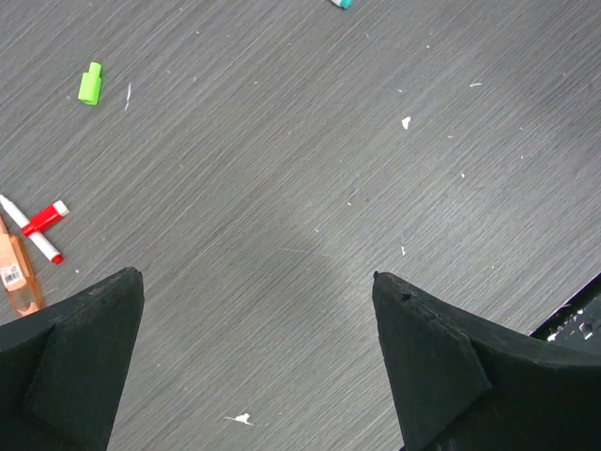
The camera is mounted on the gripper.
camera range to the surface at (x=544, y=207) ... 0.342 m
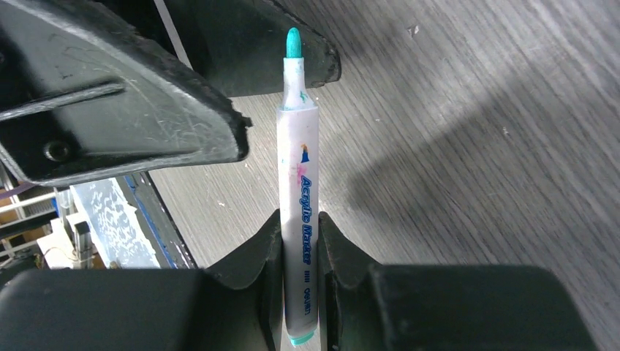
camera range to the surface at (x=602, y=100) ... 0.081 m
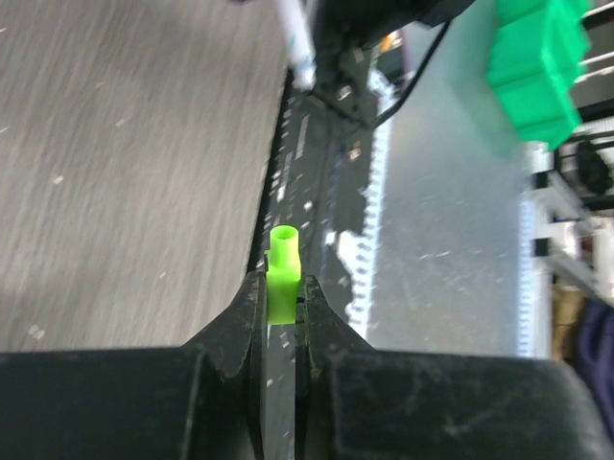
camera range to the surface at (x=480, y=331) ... 0.513 m
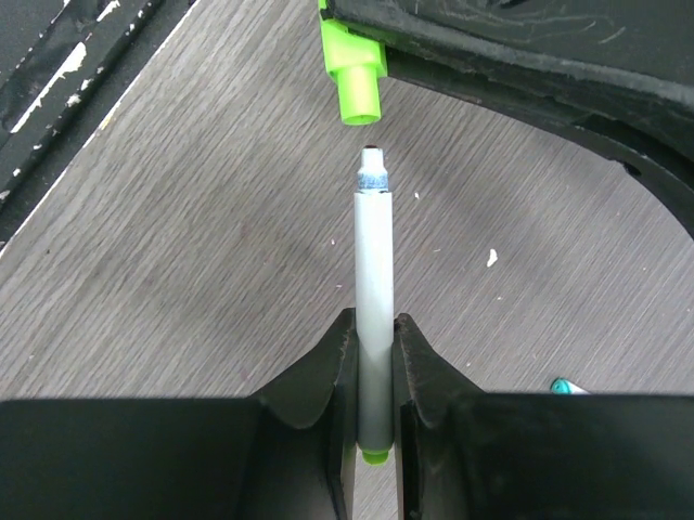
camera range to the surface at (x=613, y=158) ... 0.111 m
